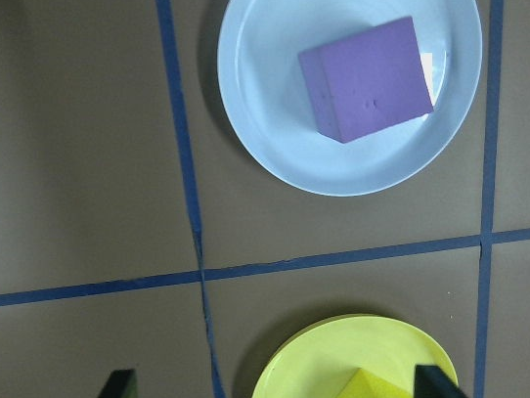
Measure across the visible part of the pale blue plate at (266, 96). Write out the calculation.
Actual size ≈ 19.1 cm
Edges: (220, 87), (476, 87)
Size in the image = 476 - 220 = 256 px
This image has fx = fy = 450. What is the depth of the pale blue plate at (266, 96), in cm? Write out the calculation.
Distance = focal length × actual size / size in the image = 450 × 19.1 / 256 = 33.6 cm
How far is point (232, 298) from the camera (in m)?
0.39
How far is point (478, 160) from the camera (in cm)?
36.5
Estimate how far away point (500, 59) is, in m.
0.34
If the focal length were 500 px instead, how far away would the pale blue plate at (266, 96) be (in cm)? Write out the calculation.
Distance = focal length × actual size / size in the image = 500 × 19.1 / 256 = 37.3 cm
